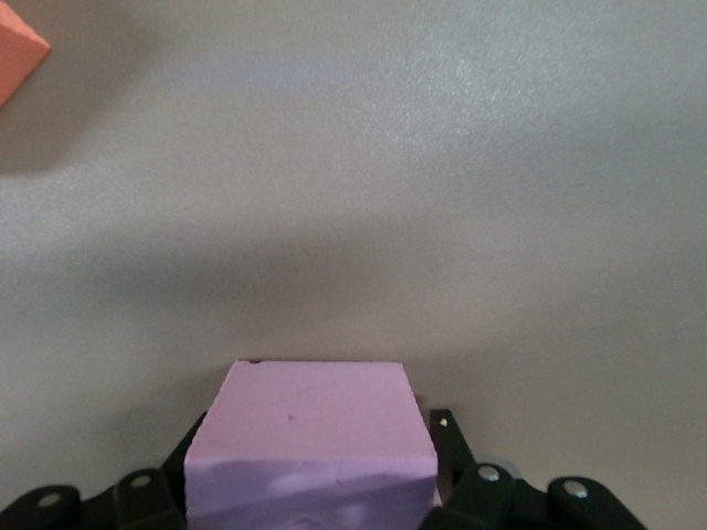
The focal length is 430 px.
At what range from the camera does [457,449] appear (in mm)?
124

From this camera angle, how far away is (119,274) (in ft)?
0.502

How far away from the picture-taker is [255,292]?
0.156 m

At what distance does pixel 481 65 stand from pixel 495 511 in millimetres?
132

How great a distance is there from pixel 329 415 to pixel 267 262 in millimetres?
59

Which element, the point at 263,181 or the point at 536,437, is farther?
the point at 536,437

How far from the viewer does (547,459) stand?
17.3 cm

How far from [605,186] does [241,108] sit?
0.131 metres

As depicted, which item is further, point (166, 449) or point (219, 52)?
point (166, 449)

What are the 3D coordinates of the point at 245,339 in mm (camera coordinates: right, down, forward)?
(-41, 27, 159)

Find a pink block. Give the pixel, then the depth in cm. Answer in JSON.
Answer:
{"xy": [308, 447], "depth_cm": 10.8}

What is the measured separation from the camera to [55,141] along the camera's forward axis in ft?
0.471

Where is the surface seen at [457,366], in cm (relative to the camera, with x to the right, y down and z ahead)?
(3.9, 3.8, 16.4)

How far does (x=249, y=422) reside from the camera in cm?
11.9

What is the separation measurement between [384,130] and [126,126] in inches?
3.45

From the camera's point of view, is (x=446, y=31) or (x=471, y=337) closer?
(x=446, y=31)

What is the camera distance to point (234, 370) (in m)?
0.152

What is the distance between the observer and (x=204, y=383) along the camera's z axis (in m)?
0.162
